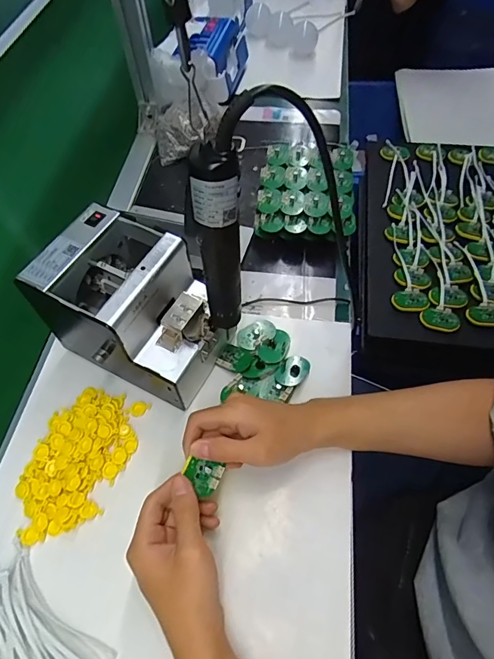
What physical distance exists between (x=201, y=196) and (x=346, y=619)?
389 millimetres

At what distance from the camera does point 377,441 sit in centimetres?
44.0

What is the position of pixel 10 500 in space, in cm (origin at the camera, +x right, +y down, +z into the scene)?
(-25.3, 18.3, 45.1)

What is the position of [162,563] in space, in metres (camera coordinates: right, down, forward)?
(-0.069, 0.191, 0.344)

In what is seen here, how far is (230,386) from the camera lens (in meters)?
0.490

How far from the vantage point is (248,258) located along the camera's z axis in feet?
1.989

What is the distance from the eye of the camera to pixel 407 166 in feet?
2.624

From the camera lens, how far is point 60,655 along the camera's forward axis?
0.367 m

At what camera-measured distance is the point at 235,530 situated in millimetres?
419

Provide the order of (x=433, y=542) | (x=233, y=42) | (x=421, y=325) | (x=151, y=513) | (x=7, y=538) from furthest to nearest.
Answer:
(x=233, y=42)
(x=421, y=325)
(x=433, y=542)
(x=7, y=538)
(x=151, y=513)

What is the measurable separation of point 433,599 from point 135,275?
439 mm

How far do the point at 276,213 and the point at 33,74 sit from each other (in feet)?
1.856

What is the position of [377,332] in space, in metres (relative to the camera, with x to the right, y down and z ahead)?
(0.192, 0.004, 0.621)

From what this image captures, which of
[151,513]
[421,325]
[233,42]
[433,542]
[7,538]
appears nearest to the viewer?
[151,513]

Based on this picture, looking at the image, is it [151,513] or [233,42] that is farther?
[233,42]

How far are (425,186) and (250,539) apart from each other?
0.664 metres

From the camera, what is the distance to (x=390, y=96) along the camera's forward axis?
3.713 feet

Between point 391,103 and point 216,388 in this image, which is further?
point 391,103

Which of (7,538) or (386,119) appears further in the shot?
(386,119)

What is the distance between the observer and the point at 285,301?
0.565 meters

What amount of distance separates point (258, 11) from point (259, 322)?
0.751 metres

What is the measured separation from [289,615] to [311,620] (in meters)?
0.021

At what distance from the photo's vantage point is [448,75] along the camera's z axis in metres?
1.127
